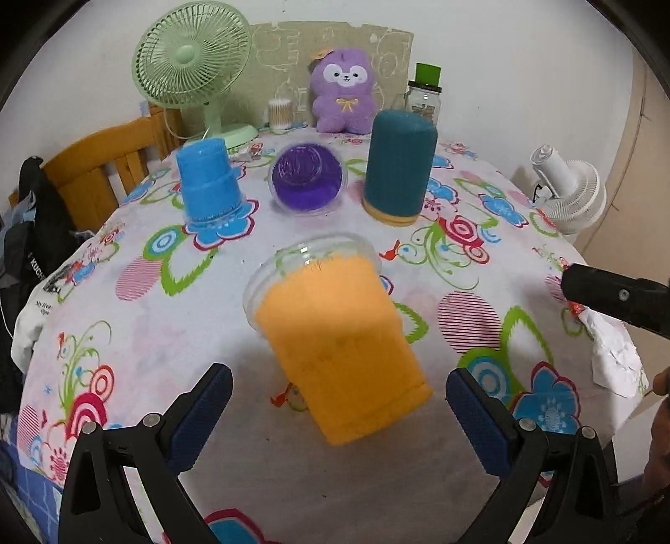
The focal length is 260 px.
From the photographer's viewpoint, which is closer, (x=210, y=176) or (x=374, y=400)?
(x=374, y=400)

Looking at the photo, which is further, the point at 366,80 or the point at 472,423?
the point at 366,80

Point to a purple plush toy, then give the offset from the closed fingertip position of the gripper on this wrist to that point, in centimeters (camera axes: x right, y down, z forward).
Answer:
[344, 94], offset (1.3, -43.6, 28.2)

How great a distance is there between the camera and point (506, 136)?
0.564 meters

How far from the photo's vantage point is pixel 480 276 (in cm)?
20.8

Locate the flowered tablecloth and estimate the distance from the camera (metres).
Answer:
[147,318], 0.163 metres

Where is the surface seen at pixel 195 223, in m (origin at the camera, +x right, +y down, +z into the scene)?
(-0.151, -0.072, 0.237)

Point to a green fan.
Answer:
(189,71)

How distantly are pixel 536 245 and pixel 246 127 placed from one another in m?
0.582

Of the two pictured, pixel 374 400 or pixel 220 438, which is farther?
pixel 220 438

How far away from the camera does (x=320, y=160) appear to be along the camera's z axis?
0.904ft

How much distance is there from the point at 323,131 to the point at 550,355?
0.547 m

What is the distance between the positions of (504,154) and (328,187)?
2.385 ft

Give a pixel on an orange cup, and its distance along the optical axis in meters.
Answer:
(339, 347), 0.101 meters

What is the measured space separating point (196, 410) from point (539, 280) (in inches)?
11.88

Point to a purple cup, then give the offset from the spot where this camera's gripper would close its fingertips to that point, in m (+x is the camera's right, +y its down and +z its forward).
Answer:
[309, 179], offset (-0.034, -0.173, 0.163)

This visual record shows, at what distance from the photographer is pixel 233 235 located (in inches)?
9.06

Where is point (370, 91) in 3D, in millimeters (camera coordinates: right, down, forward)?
(71, -431, 429)

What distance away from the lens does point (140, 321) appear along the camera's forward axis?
0.161 m

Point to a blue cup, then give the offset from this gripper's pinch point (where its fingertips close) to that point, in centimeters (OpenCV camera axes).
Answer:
(210, 184), offset (-12.4, -13.9, 8.3)

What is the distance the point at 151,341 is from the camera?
151 mm

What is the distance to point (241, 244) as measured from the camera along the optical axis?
0.222 m

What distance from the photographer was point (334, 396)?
0.098m
